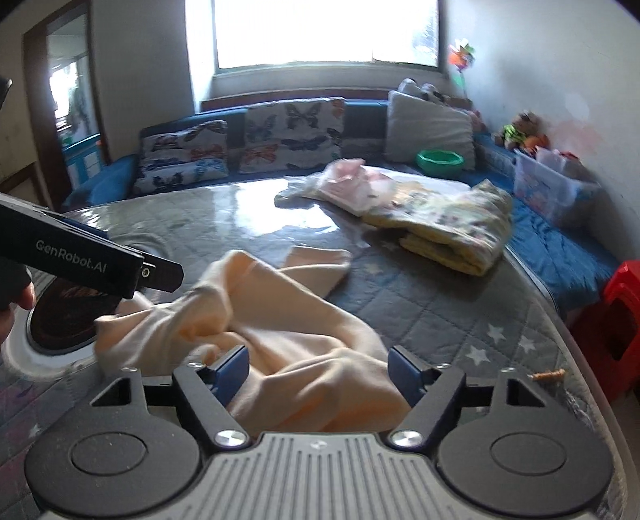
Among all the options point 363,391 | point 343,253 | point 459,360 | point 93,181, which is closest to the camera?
point 363,391

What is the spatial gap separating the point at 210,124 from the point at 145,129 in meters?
0.531

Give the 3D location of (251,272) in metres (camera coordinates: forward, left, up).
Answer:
(0.280, 0.065, -0.012)

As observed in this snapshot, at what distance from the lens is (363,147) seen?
1821 mm

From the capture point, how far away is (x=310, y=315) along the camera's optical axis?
0.265m

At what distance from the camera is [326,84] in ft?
7.297

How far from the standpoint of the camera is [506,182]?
139.8cm

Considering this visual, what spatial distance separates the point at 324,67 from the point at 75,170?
2.817m

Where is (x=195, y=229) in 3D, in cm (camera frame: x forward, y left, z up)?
(45.5, 20.0, 5.1)

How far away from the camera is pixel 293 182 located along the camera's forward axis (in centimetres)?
57.8

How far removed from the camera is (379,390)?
0.516ft

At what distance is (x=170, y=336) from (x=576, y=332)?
124.6 centimetres

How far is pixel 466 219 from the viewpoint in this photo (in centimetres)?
37.4

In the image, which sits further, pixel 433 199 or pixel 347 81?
pixel 347 81

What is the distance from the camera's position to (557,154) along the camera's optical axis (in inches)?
39.73

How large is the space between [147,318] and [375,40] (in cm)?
290.6

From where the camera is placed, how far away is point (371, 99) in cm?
200.9

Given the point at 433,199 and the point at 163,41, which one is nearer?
the point at 433,199

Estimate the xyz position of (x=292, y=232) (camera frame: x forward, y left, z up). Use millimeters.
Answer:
(428, 39, 39)

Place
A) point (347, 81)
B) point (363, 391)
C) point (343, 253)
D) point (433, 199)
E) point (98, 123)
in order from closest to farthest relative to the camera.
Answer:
point (363, 391) → point (343, 253) → point (433, 199) → point (98, 123) → point (347, 81)

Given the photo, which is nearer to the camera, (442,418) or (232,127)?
(442,418)

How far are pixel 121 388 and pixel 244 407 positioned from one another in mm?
101

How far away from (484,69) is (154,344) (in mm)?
2484
